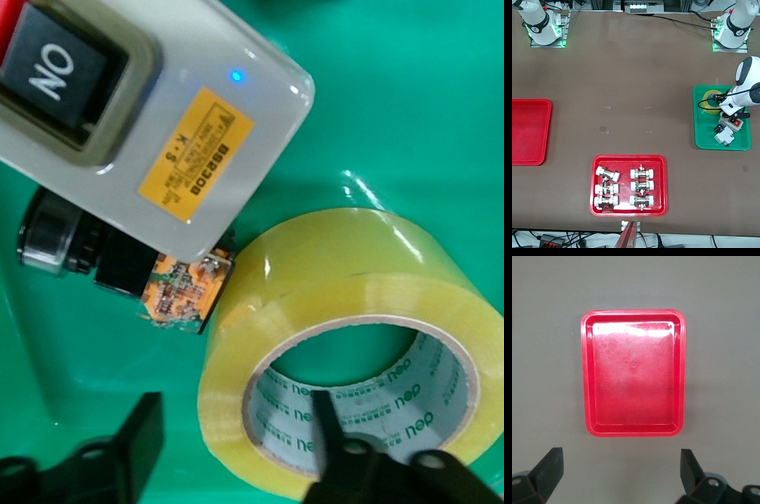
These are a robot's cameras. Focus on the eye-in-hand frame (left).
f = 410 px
From where this photo was taken, how far away is the grey switch box at 107,100? A rough figure will do. Approximately 3 inches
Pixel 484,340 or pixel 247,229: which one is nearer the camera? Pixel 484,340
Which is nearer to the camera, would you say: the orange circuit board at 124,268 or pixel 388,480? Pixel 388,480
How far is pixel 247,229 located from the orange circuit board at 124,268? A rough figure will do. Approximately 2 inches
What distance is there between the grey switch box at 107,100 and pixel 388,480? A rough figure will do. Approximately 5 inches
Compare the depth of pixel 207,111 and pixel 460,445; which is closer to the camera? Pixel 207,111
